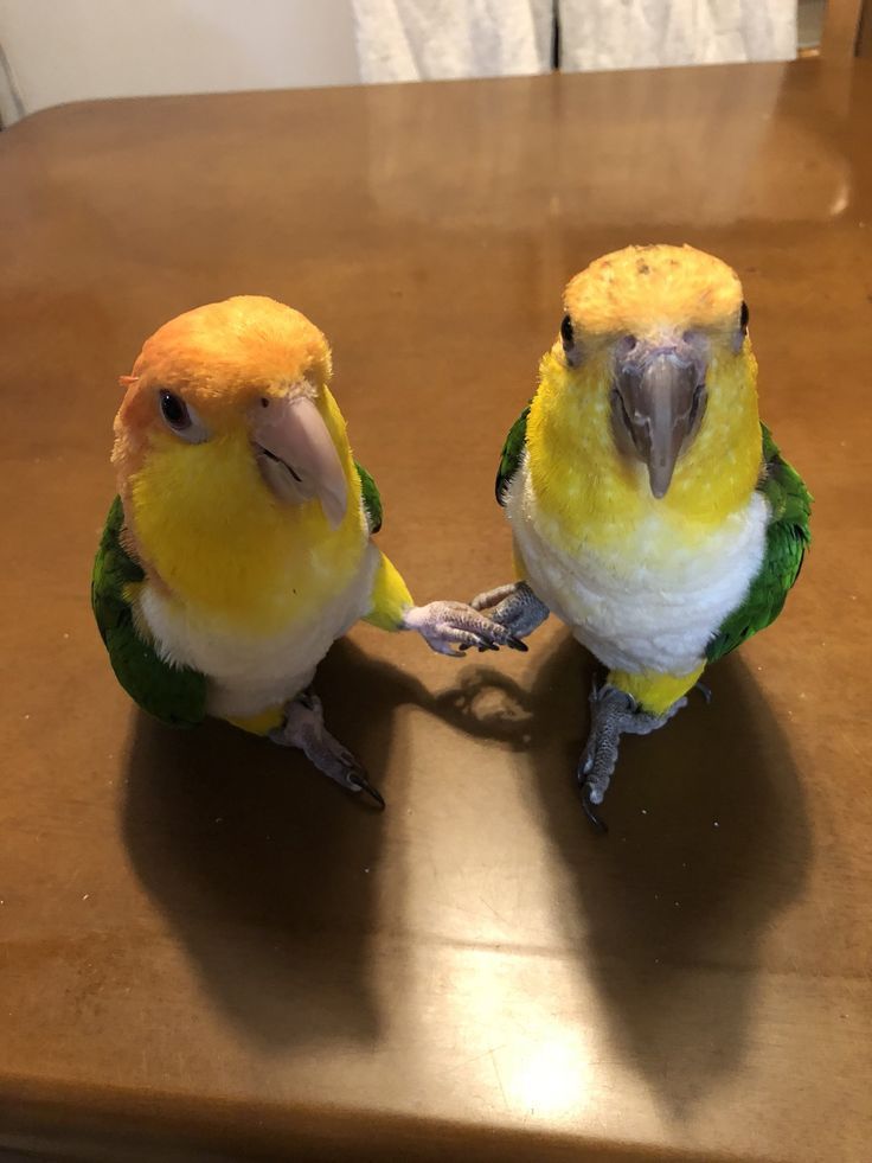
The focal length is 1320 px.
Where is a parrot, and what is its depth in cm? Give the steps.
Pixel: (647, 491)
Endpoints: (604, 828), (661, 244)
Span in the image = sqrt((661 - 604)**2 + (828 - 244)**2) = 587 px
True span ~ 15.5 cm
Depth = focal length * true span / span in the image = 1320 * 15.5 / 587 = 34.9 cm
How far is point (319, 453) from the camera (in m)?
0.330
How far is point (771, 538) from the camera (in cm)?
36.8
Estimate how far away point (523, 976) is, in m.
0.375
